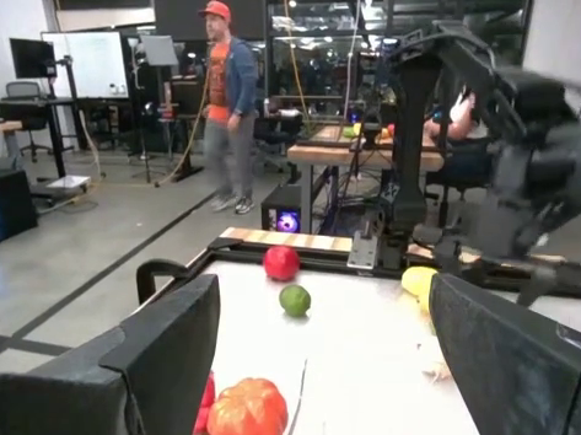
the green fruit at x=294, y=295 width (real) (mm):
49
